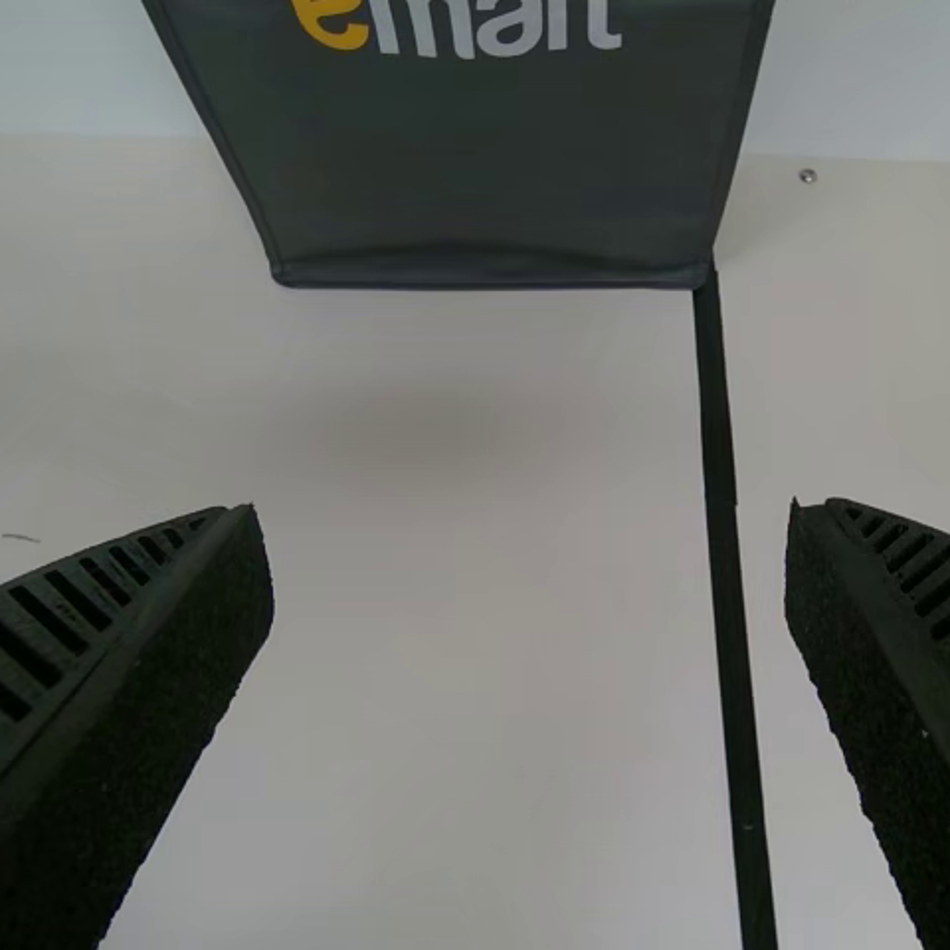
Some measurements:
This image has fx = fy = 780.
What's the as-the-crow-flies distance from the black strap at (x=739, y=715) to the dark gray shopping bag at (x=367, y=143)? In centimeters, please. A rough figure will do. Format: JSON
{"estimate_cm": 37}
